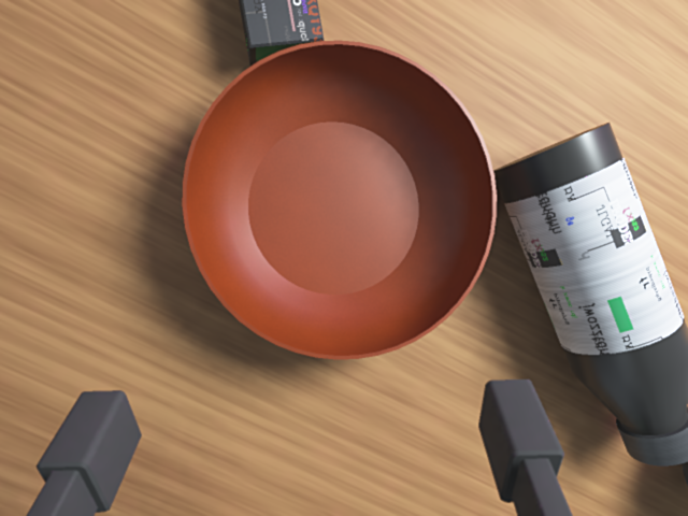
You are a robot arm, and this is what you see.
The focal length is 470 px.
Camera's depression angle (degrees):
80°
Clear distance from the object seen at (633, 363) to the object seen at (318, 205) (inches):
0.3in
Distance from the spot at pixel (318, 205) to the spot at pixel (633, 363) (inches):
5.5in
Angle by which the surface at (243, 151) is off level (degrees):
35°
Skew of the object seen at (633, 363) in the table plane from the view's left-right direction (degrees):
66°
